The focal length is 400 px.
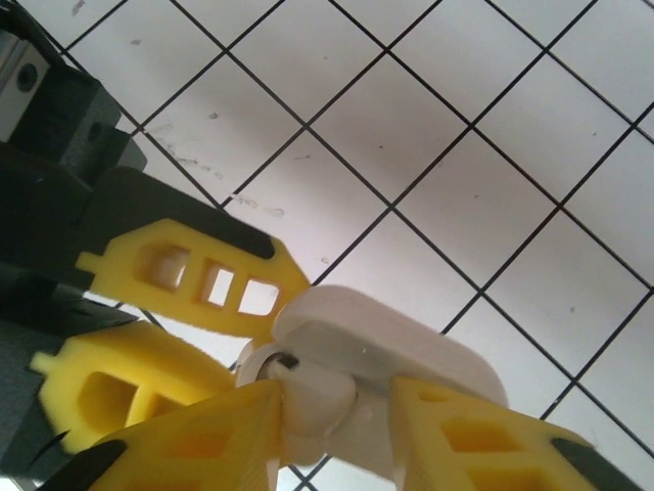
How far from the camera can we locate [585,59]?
1.157 ft

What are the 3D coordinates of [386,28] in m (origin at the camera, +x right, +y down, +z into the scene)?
(0.053, -0.196, 0.355)

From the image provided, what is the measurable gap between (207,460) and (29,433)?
40 millimetres

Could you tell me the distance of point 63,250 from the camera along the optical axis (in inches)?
2.93

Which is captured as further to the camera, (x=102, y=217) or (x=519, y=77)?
(x=519, y=77)

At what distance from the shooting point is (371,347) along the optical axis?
0.09 metres

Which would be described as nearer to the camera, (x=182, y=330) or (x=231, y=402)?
(x=231, y=402)

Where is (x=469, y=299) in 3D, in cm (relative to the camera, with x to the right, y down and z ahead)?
(11.5, 4.0, 32.3)

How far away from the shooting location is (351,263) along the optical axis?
1.071 ft

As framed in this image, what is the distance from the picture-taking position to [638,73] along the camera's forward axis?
351 mm

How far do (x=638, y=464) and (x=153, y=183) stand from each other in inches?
15.61

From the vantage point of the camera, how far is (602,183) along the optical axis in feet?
1.11

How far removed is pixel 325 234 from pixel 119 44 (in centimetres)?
24.8

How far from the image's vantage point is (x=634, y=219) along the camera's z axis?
0.33m

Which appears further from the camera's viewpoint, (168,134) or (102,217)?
(168,134)

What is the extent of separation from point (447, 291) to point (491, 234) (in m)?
0.06

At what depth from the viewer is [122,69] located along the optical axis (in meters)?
0.35
